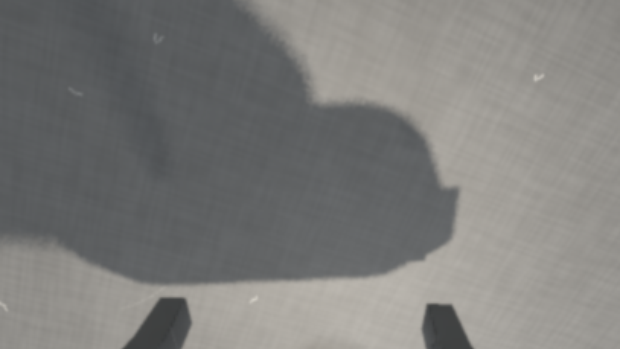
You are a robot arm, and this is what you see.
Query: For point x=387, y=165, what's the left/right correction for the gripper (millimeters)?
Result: 33 millimeters to the right.
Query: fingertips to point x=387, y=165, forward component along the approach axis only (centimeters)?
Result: 4.1 centimeters.
